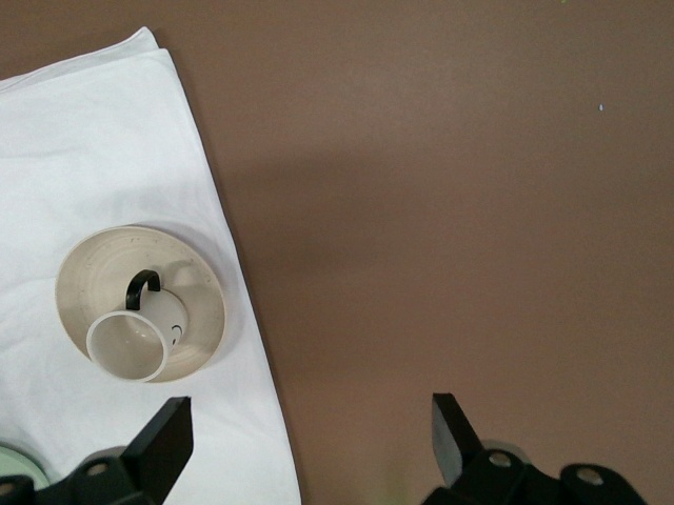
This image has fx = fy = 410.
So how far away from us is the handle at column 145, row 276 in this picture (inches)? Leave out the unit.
19.4
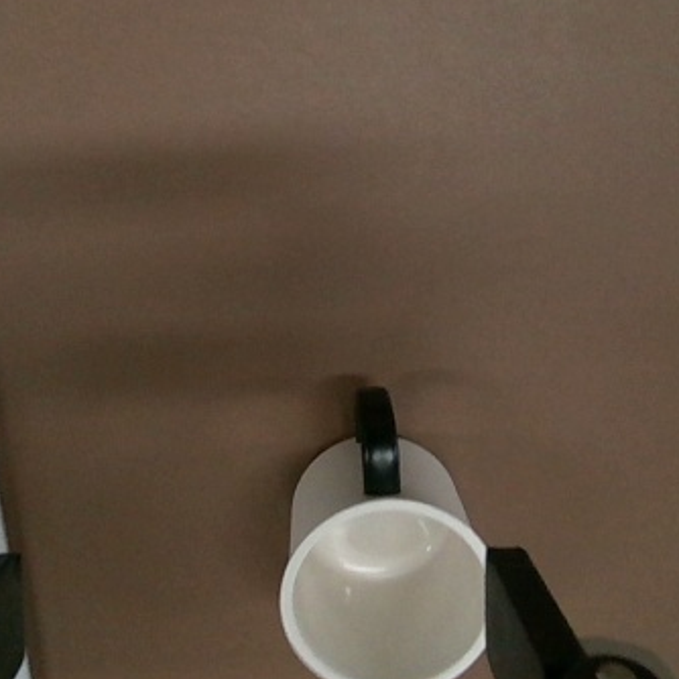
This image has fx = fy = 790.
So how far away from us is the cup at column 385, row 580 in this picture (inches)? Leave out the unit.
16.7
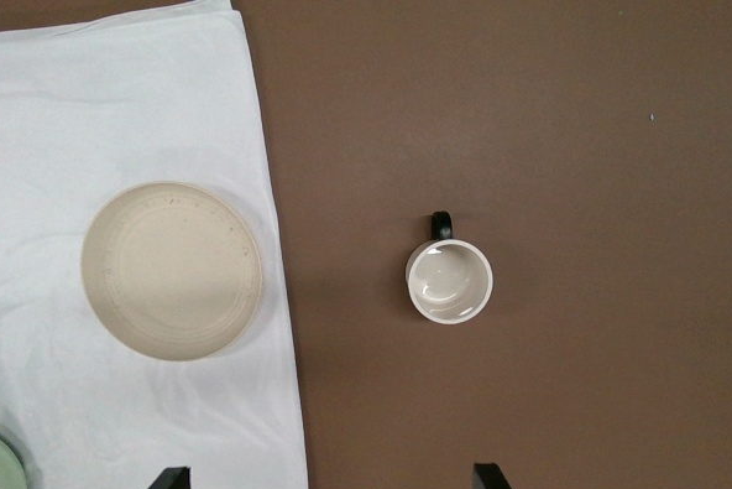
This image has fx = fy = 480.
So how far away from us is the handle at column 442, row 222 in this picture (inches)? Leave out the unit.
22.2
